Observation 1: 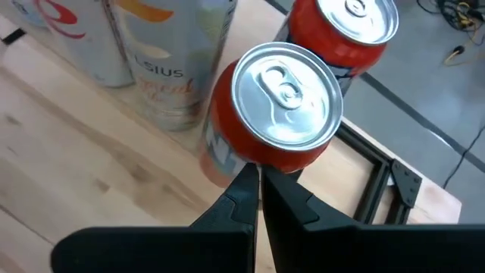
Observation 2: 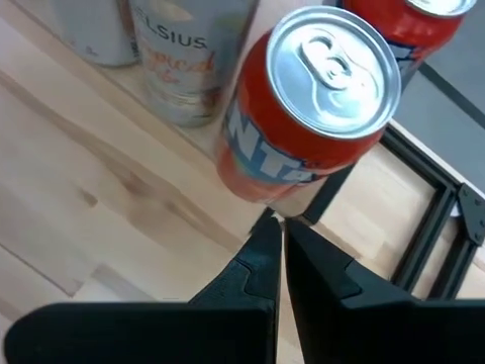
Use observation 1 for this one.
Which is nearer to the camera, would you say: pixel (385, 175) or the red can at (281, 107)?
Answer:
red can at (281, 107)
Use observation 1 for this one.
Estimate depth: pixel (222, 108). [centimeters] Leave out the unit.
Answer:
11.5
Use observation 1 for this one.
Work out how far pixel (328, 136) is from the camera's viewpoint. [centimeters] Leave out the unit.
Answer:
11.0
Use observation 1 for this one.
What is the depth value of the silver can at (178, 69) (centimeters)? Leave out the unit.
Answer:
12.4
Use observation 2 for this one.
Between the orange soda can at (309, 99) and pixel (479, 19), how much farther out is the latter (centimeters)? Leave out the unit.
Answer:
154.9
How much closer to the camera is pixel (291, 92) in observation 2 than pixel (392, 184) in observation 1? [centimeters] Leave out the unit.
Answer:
29.2
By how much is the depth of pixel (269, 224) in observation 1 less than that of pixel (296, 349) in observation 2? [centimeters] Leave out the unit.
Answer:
27.0
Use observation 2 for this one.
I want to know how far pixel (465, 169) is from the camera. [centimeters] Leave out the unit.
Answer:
147.2
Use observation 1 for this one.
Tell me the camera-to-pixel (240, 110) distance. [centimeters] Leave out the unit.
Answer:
10.6
